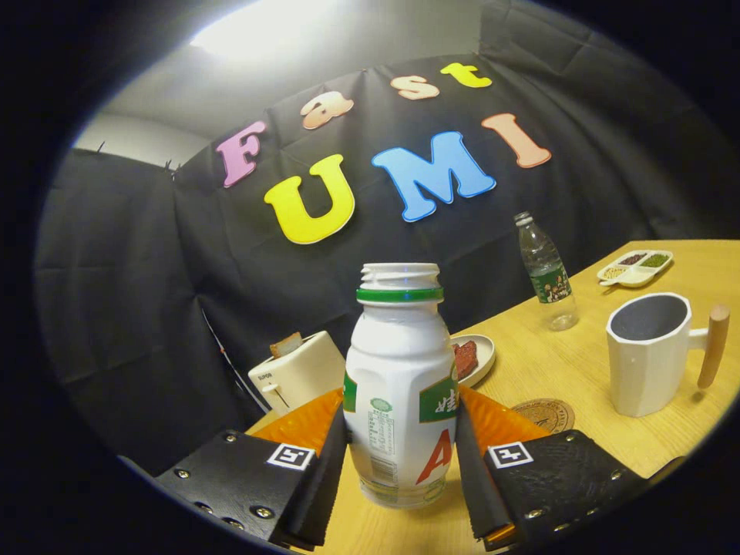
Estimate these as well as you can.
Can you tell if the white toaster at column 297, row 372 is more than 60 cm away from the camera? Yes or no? no
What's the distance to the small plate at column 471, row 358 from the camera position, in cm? 32.1 cm
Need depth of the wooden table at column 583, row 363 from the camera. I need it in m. 0.195 m
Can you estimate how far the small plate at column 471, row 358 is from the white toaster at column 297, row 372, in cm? 26.8 cm
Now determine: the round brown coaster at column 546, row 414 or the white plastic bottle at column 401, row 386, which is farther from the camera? the round brown coaster
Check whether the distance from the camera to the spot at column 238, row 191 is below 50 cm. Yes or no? no
